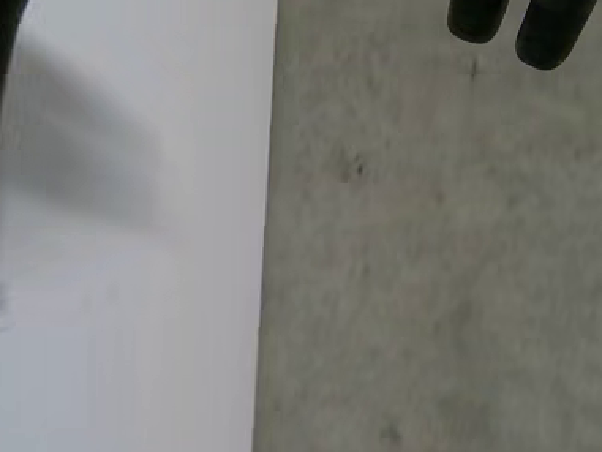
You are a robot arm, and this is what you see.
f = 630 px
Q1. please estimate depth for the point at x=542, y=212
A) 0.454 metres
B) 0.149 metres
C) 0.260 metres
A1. A

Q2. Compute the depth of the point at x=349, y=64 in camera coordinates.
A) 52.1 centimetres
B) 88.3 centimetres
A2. A

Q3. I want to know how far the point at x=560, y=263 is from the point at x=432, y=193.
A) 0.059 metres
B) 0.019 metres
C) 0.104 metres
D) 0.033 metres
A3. C

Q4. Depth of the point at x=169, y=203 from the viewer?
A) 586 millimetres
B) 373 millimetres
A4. B

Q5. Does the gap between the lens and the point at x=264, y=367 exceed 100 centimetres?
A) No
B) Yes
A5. A

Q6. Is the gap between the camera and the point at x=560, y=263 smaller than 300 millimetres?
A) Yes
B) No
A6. B

